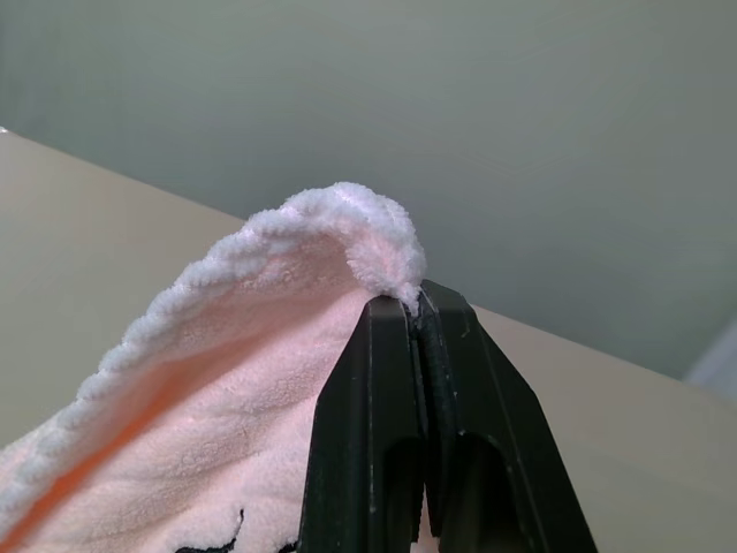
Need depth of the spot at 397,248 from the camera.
90 mm
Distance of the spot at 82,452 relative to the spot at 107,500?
15 mm
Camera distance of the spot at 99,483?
112 mm
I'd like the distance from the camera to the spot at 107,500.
112 mm
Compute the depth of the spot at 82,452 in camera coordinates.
107 mm
